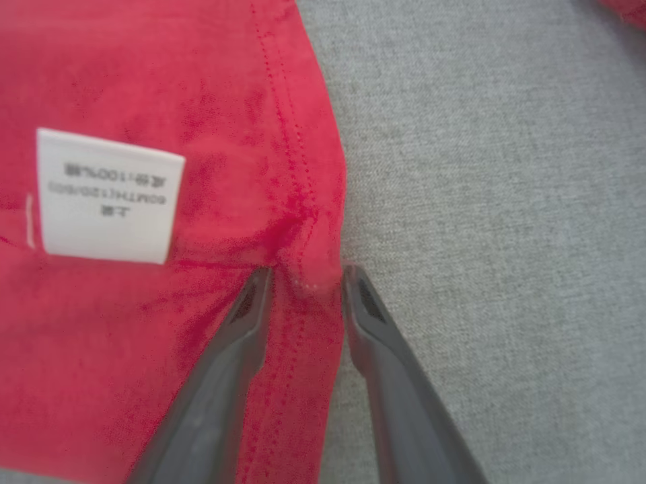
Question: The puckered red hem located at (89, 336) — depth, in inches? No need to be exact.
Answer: approx. 4 inches

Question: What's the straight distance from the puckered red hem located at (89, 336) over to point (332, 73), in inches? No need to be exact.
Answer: approx. 5 inches

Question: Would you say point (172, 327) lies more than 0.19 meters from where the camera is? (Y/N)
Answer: N

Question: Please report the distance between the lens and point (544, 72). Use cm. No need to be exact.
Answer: approx. 12 centimeters

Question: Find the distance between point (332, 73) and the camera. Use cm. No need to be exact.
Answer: approx. 12 centimeters

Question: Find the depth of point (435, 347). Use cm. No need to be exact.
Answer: approx. 10 centimeters

